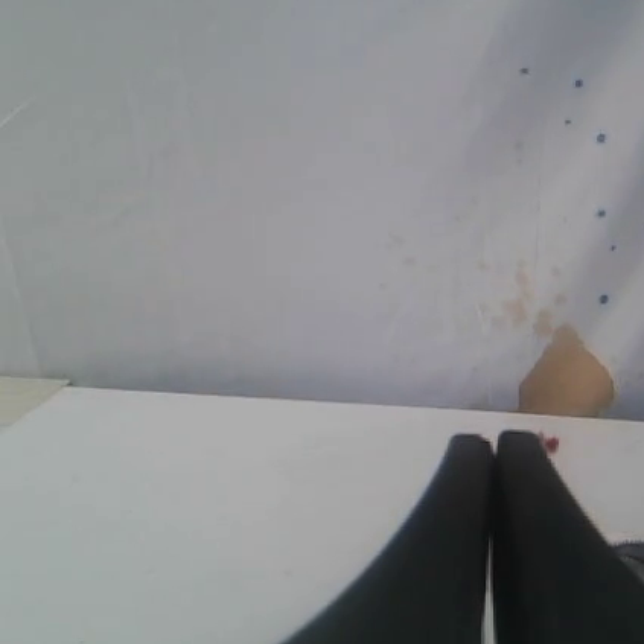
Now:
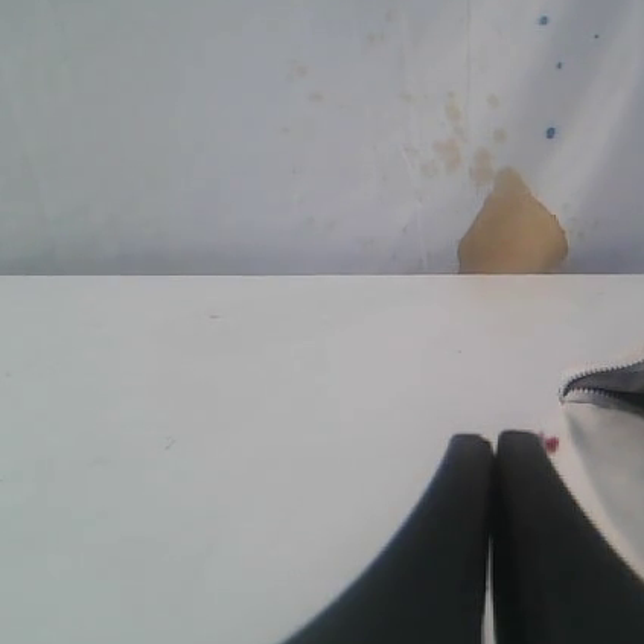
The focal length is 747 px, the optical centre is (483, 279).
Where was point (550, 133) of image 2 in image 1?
[603, 299]
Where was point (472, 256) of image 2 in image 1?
[531, 395]
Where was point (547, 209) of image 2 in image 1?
[597, 361]
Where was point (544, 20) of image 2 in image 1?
[602, 212]
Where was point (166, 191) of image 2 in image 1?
[280, 327]
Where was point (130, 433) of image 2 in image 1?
[256, 556]
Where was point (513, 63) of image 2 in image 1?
[575, 243]
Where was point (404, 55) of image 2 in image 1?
[484, 233]
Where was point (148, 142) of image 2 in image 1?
[271, 289]
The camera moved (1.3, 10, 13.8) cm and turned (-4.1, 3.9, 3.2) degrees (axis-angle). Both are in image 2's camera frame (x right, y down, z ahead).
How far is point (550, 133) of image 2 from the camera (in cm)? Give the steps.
In image 1: (603, 299)
Lens distortion: small
Corrected for the turn = (603, 299) rotated by (4.1, -3.9, -3.2) degrees = (551, 240)
Disparity in y = 240 − 133 = 107 px
Pixels from centre = 240 − 279 = -39 px
Depth = (focal length × move down − pixels from centre × move ahead) ÷ disparity = (747 × 10 − (-39) × 13.8) ÷ 107 = (7470 − (-538.2)) ÷ 107 = 8008.2 ÷ 107 = 74.8 cm
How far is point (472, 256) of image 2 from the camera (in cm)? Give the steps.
In image 1: (531, 395)
Lens distortion: small
Corrected for the turn = (531, 395) rotated by (4.1, -3.9, -3.2) degrees = (485, 339)
Disparity in y = 339 − 256 = 83 px
Pixels from centre = 339 − 279 = 60 px
Depth = (focal length × move down − pixels from centre × move ahead) ÷ disparity = (747 × 10 − 60 × 13.8) ÷ 83 = (7470 − 828) ÷ 83 = 6642 ÷ 83 = 80.0 cm
